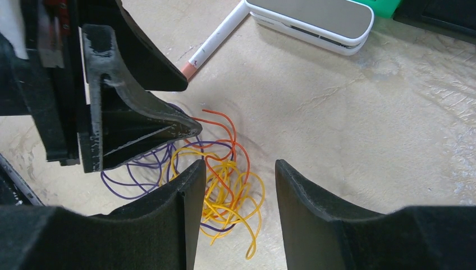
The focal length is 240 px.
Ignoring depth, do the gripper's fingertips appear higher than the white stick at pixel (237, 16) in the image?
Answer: No.
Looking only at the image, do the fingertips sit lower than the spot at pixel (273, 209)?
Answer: No.
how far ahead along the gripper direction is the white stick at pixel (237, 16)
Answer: About 6.2 in, forward only.
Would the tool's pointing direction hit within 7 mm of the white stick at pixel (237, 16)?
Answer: no
